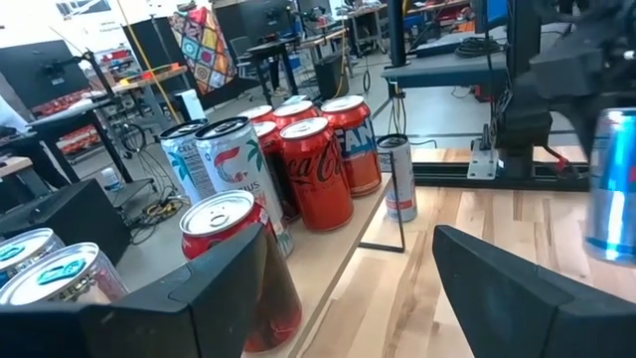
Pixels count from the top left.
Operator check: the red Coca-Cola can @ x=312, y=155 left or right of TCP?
left
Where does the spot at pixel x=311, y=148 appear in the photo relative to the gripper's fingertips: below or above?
above
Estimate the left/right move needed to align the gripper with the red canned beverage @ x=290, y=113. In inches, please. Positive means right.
-2.0
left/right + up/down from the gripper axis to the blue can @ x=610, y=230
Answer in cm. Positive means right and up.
[24.4, -8.0]
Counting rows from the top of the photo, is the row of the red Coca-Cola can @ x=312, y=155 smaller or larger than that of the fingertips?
smaller
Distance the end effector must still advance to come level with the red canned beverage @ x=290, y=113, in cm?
32.8
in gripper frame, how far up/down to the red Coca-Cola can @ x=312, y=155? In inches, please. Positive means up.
-1.3
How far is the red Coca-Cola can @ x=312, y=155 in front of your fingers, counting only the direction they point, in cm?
22.9
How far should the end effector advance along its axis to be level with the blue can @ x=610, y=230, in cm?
15.4
